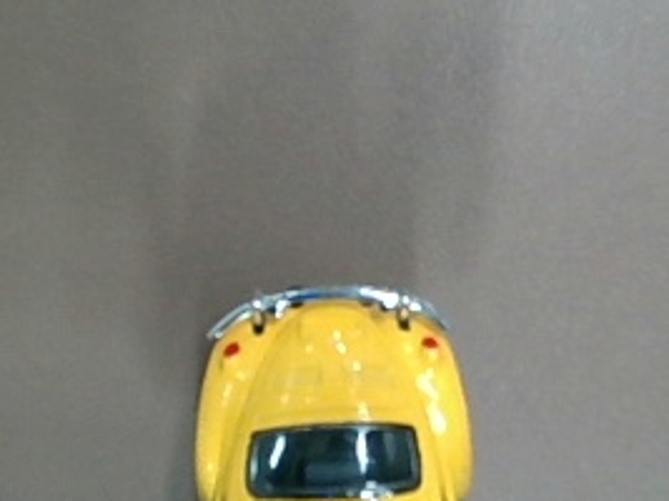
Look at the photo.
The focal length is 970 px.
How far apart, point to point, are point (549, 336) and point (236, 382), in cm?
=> Roughly 7.8 cm.
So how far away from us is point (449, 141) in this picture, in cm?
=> Roughly 20.5 cm.
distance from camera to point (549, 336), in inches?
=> Roughly 8.2 in.
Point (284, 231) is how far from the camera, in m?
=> Roughly 0.207 m.
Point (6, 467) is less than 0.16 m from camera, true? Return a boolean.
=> False
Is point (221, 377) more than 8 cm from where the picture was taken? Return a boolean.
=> True
